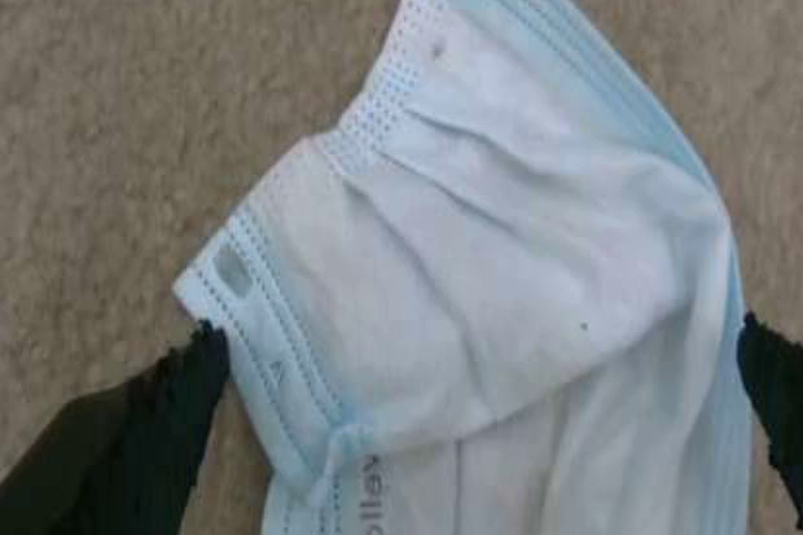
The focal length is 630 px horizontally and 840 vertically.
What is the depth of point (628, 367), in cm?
13.5
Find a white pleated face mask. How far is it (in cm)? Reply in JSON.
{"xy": [475, 294], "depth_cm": 13.0}
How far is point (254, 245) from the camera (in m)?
0.121
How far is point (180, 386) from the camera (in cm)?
10.3
